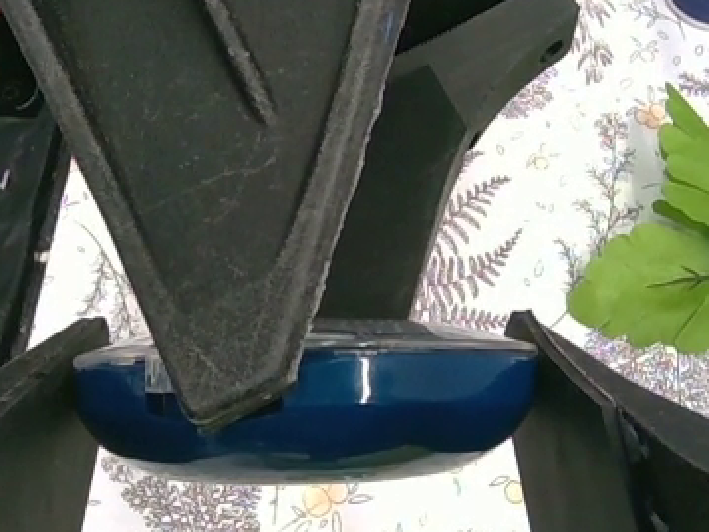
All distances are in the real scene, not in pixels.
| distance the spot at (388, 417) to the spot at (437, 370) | 9 millimetres |
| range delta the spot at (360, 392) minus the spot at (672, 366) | -263 millimetres |
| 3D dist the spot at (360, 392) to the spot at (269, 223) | 23 millimetres |
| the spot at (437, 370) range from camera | 101 millimetres |
